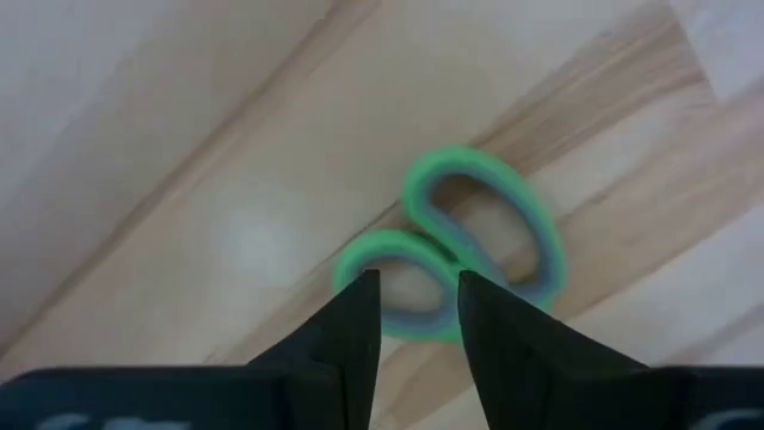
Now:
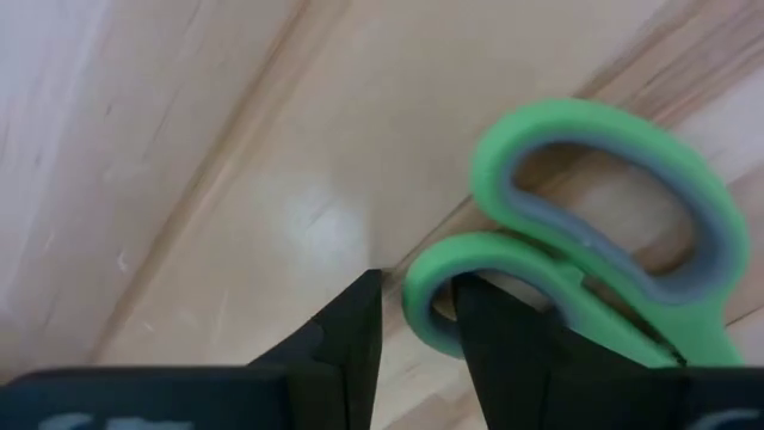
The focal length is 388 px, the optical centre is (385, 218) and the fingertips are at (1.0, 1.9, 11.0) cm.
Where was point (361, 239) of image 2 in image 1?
[302, 232]
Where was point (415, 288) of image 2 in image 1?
[343, 265]
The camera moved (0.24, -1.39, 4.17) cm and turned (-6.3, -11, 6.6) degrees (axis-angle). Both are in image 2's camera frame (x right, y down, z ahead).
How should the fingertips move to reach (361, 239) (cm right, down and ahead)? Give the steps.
Match in image 1: (302, 232)
Lens distortion: small
Without the rotation = (302, 232) rotated by (6.3, 11, -6.6) degrees = (377, 194)
Shift in y = 194 - 239 = -45 px
Pixels from centre = 194 - 218 = -24 px
Depth = (focal length * move down - pixels from centre * move ahead) / shift = (388 * (-1.39) - (-24) * 4.17) / (-45) = (-539.32 - (-100.08)) / (-45) = -439.24 / (-45) = 9.8 cm
Right of the camera = (x - centre x) * depth / focal length = (361 - 385) * 9.8 / 388 = -0.6 cm
Down from the camera = (y - centre y) * depth / focal length = (239 - 218) * 9.8 / 388 = 0.5 cm
Offset = (right, down, depth) - fingertips = (-0.6, 0.5, 9.8) - (1.0, 1.9, 11.0) = (-1.6, -1.4, -1.2) cm
If I closed now, would that point be between the fingertips? maybe
